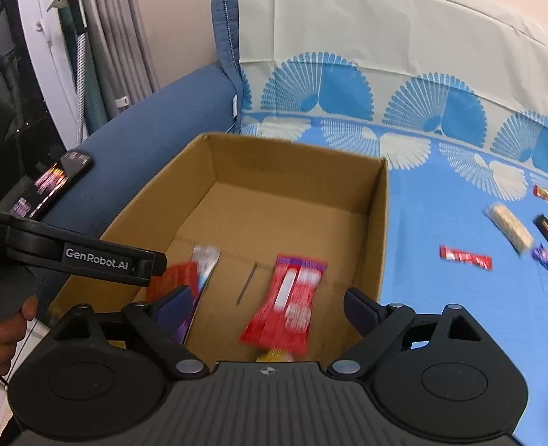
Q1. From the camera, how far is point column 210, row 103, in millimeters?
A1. 520

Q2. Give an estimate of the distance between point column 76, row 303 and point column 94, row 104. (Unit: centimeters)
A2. 72.9

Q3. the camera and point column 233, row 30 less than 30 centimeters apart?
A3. No.

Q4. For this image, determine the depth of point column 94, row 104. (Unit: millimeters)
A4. 645

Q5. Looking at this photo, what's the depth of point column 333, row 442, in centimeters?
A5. 3.4

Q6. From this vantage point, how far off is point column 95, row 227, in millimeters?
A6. 293

